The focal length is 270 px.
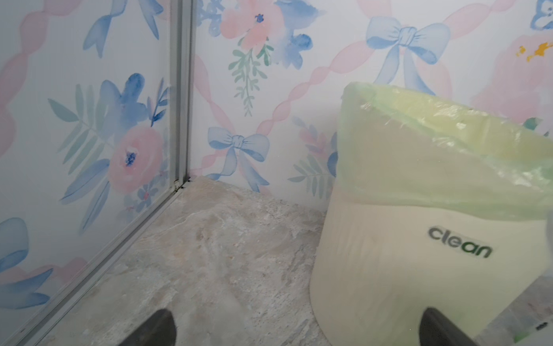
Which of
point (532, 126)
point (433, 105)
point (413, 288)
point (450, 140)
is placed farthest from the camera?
point (532, 126)

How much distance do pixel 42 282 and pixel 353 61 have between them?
575 mm

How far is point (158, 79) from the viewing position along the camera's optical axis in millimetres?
503

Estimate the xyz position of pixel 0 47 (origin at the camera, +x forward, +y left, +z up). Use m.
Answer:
(0.263, 0.250, 0.108)

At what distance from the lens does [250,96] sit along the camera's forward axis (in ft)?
1.82

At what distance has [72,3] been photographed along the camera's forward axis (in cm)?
31.3

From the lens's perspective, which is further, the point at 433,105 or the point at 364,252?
the point at 433,105

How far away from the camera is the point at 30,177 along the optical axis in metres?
0.33

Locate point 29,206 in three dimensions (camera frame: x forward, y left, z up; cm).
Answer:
(33.3, 28.4, -3.6)

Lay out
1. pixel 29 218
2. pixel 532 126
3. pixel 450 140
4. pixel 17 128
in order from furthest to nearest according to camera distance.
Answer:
pixel 532 126, pixel 29 218, pixel 17 128, pixel 450 140

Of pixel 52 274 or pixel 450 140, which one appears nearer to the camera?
pixel 450 140

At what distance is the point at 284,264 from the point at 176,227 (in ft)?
0.67

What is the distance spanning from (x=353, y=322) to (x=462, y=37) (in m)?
0.47

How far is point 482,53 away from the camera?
439mm

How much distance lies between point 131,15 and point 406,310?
505mm

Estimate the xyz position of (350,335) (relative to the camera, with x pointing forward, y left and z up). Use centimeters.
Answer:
(32.6, -9.3, -18.8)

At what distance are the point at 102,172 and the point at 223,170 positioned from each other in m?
0.26

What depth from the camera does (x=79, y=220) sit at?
0.42 meters

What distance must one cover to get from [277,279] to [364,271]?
18.9 cm

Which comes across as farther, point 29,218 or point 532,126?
point 532,126

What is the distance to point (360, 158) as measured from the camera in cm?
24.4

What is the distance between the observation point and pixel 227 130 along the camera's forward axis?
1.966 feet

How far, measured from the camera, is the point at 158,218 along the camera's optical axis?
0.51 m
